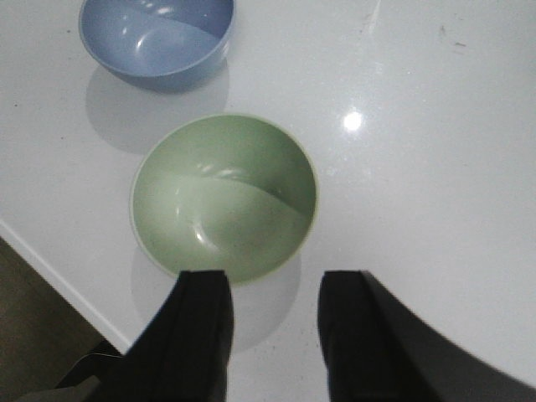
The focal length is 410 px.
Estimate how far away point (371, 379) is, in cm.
7.5
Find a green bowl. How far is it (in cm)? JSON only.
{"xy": [224, 196], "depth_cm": 34.5}
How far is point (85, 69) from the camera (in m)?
0.405
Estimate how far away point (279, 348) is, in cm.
30.6
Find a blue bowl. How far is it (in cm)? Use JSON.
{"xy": [161, 45], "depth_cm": 40.8}
